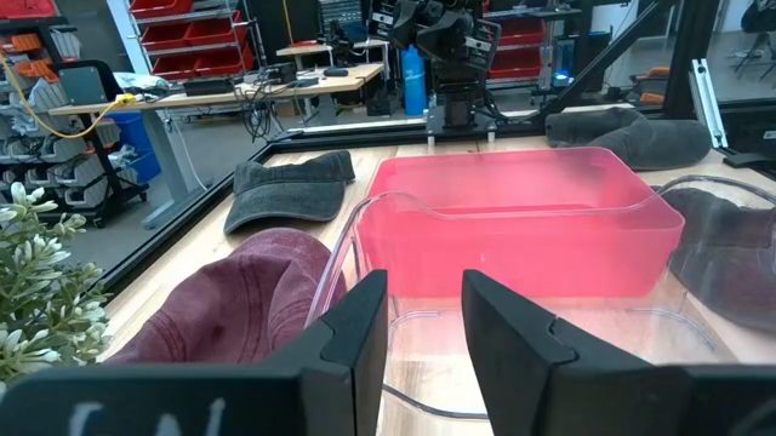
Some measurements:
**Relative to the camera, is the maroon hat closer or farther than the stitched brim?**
closer

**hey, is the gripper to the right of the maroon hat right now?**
yes

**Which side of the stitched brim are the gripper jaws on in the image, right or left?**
right

